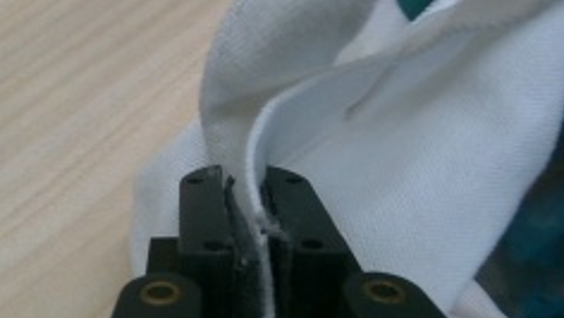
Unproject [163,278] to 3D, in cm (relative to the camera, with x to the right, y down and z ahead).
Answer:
(-1.7, 1.7, 7.2)

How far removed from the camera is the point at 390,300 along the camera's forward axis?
70 millimetres

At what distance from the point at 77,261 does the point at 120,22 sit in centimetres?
8.3

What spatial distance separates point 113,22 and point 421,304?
14.5 cm

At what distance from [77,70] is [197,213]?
10.3 centimetres

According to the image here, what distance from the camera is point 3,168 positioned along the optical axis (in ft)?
0.498

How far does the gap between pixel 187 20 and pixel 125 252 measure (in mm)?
84

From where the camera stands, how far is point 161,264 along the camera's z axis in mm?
87

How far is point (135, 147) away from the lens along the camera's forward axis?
0.166 m

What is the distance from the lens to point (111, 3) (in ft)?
0.576

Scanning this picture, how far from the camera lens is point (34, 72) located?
0.530 feet

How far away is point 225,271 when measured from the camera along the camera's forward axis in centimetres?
7.7

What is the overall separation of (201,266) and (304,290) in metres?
0.015

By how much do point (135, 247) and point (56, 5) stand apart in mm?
87

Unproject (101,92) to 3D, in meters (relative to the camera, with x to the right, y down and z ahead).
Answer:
(-0.060, -0.022, 0.167)

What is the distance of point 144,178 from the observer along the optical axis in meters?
0.163

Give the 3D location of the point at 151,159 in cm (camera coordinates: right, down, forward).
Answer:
(-4.2, 0.0, 16.4)

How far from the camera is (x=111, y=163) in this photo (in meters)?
0.162
